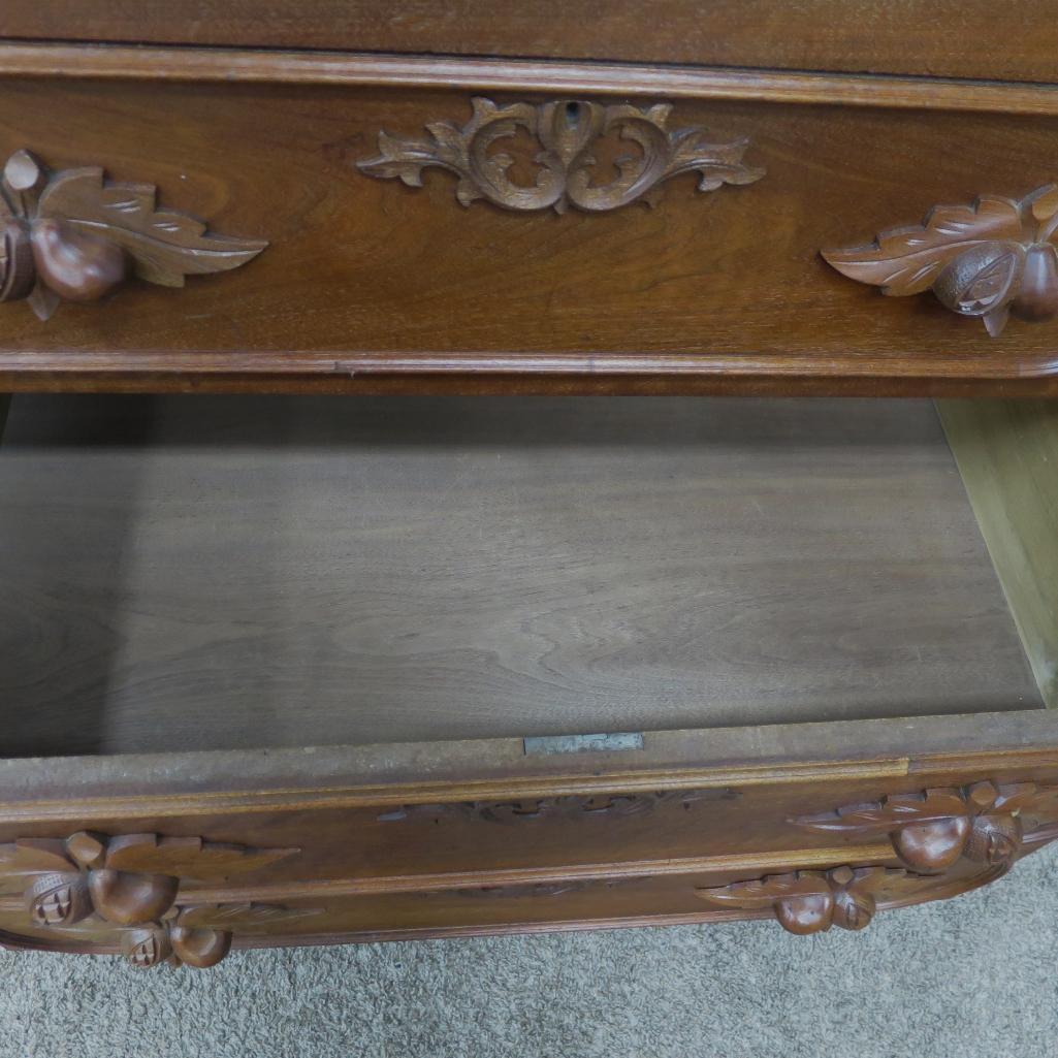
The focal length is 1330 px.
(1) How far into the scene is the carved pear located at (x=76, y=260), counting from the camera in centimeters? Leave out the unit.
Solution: 70.2
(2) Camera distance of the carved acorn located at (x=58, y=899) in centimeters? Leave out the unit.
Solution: 82.3
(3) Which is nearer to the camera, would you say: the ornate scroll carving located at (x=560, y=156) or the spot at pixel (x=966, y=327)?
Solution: ornate scroll carving located at (x=560, y=156)
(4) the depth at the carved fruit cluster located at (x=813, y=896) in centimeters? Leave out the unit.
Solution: 99.5
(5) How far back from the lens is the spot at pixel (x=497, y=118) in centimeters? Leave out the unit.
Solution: 68.4
